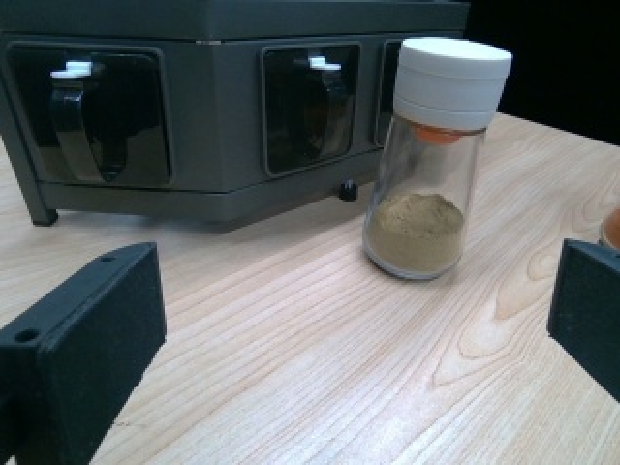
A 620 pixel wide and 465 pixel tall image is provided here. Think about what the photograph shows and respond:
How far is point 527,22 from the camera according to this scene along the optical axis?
90.7 centimetres

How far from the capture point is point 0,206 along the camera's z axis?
0.332 m

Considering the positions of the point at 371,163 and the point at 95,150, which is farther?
the point at 371,163

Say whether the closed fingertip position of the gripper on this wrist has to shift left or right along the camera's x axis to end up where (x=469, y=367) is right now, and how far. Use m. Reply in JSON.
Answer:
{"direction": "right", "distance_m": 0.074}

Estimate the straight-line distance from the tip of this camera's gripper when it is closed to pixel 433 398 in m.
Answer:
0.124

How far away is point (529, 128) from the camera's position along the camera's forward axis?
60.8 cm

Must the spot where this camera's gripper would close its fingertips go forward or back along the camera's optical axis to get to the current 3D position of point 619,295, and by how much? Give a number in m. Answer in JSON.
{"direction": "back", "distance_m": 0.033}

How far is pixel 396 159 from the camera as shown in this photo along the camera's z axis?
0.827 feet

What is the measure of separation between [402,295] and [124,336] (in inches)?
8.39

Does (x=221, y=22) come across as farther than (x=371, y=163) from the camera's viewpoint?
No

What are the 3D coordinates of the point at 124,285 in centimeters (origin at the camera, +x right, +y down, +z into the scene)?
(-3.5, 1.0, 8.0)

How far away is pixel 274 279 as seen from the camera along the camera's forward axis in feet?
0.903

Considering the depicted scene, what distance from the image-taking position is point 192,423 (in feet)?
0.598

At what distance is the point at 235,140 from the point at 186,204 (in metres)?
0.058

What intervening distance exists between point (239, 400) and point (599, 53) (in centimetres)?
90.8

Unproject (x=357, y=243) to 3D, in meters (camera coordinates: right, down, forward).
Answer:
(0.036, 0.008, 0.323)

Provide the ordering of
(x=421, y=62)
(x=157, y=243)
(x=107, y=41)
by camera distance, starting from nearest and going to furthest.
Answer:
(x=421, y=62) < (x=107, y=41) < (x=157, y=243)

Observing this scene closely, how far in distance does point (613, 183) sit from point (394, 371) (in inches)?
15.81

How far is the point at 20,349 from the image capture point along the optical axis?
0.058 m

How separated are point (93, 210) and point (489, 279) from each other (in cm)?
28.5

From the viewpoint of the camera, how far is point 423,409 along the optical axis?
196mm

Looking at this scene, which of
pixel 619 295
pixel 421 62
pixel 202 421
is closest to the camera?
pixel 619 295

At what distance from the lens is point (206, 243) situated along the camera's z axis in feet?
1.009

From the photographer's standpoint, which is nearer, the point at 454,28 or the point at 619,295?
the point at 619,295

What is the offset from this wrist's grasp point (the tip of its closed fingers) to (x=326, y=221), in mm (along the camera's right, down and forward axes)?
(4, -16, 235)

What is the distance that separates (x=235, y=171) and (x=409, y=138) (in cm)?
11.7

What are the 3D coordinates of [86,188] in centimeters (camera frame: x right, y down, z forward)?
(-15.6, -3.0, 29.3)
